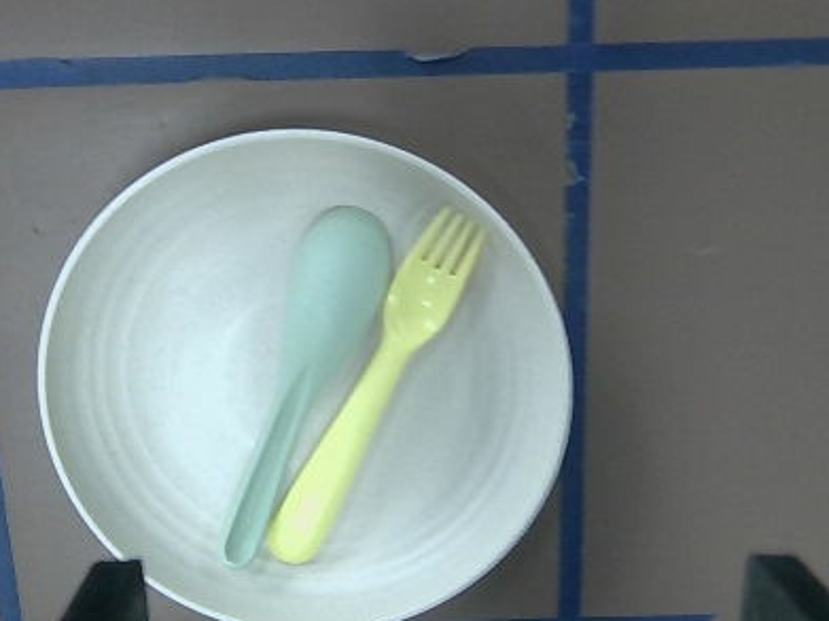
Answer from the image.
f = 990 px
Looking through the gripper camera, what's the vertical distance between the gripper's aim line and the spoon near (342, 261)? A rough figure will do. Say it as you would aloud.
One inch up

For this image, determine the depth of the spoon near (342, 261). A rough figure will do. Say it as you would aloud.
Fourteen inches

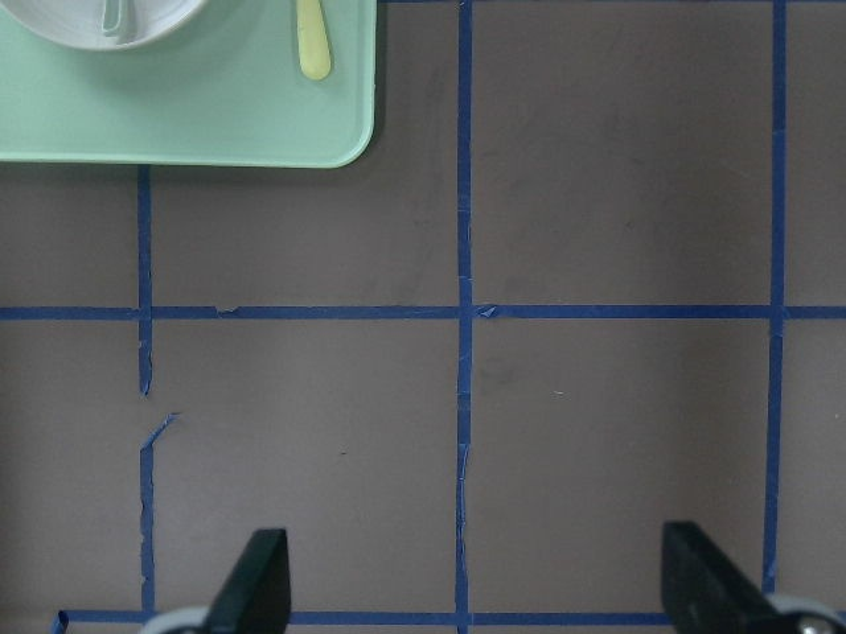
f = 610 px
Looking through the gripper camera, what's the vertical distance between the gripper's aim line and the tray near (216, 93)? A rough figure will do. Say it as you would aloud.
Eight inches up

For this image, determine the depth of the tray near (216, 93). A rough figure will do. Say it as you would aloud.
Eighteen inches

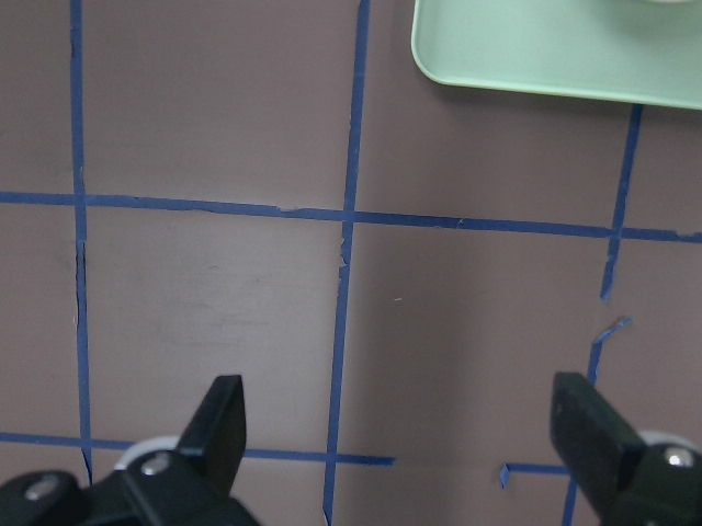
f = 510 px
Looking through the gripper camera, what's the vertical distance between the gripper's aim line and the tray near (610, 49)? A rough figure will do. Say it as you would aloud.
Six inches up

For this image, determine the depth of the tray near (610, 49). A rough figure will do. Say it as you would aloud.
Seventeen inches

